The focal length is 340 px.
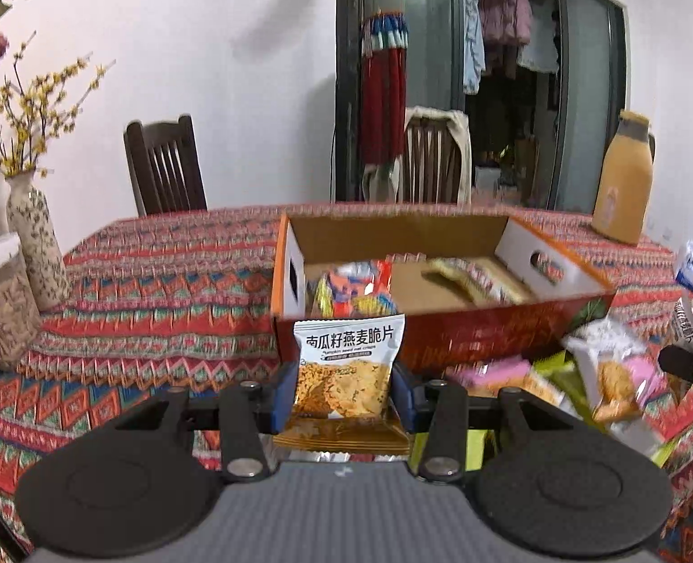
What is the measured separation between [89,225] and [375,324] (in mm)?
708

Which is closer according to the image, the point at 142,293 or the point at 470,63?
the point at 142,293

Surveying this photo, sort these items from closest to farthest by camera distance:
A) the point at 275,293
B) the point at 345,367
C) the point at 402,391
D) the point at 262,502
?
the point at 262,502 → the point at 402,391 → the point at 345,367 → the point at 275,293

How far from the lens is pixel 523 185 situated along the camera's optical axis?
3487 millimetres

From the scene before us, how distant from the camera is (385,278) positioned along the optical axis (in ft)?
1.170

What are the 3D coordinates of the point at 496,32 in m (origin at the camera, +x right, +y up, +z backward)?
(1.304, 2.173, -2.118)

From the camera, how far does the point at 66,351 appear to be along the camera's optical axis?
0.264 metres

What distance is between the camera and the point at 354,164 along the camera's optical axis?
1684 millimetres

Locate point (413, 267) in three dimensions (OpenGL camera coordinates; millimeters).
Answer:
(88, 19, -441)

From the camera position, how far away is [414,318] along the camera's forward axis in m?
0.227

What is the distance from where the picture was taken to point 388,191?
1.591 m

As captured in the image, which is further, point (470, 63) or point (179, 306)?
point (470, 63)

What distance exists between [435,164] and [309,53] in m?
0.942

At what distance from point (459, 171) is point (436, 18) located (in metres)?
1.082

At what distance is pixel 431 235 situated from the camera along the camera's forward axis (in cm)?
44.7

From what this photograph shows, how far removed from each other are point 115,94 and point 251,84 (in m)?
1.181

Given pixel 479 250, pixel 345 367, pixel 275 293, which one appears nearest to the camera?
pixel 345 367

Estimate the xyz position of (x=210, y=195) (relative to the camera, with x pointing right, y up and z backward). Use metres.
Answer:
(-0.594, 0.378, -1.355)

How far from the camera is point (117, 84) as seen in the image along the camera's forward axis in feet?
1.870

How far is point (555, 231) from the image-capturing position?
60.5 cm

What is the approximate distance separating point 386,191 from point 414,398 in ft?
5.172

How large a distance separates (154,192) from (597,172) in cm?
292.7

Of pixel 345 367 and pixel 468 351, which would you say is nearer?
pixel 345 367
